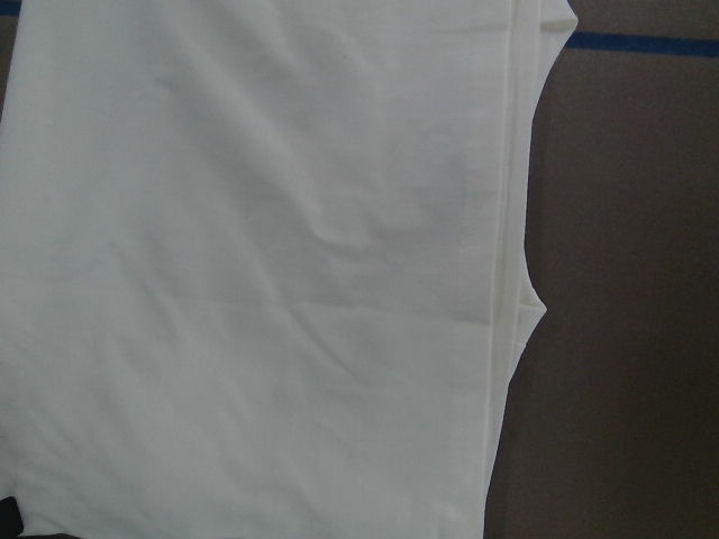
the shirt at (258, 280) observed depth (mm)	299
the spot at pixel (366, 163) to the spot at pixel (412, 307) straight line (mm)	86
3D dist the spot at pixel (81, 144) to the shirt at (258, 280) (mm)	141
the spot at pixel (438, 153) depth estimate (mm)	295
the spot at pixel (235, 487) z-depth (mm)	286
